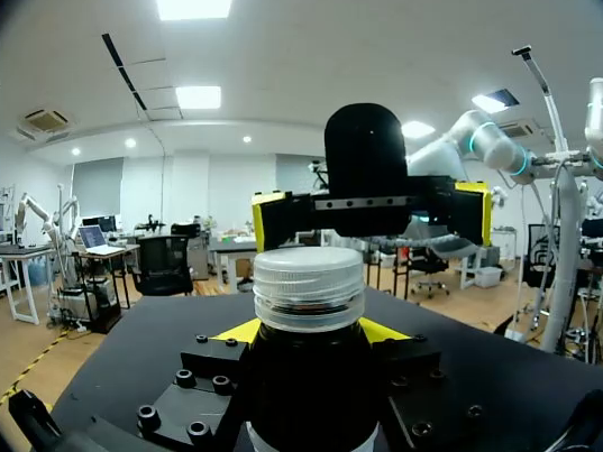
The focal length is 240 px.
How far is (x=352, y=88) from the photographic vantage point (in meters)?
2.163

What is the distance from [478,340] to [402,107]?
115.29 inches

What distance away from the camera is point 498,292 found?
2427 millimetres

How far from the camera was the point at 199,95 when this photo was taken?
2.023m

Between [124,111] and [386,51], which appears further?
[124,111]

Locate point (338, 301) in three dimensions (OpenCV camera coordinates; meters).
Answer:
(0.013, 0.026, 0.080)

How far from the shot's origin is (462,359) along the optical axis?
25.9 cm

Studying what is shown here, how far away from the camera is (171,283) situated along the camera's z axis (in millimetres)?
1505

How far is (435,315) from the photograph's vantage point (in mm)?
457

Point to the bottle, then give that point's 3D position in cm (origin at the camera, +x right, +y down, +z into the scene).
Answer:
(311,393), at (0.3, 6.2, 7.2)

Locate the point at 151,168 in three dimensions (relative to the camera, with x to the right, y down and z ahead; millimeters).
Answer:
(-2455, -934, 3245)

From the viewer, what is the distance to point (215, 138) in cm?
307.7

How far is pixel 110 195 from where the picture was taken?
9.730 feet

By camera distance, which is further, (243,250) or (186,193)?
(186,193)

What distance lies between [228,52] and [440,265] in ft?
11.111

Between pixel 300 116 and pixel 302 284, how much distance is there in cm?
306.2

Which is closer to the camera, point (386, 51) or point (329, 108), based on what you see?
point (386, 51)

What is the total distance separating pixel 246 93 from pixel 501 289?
165.96 inches
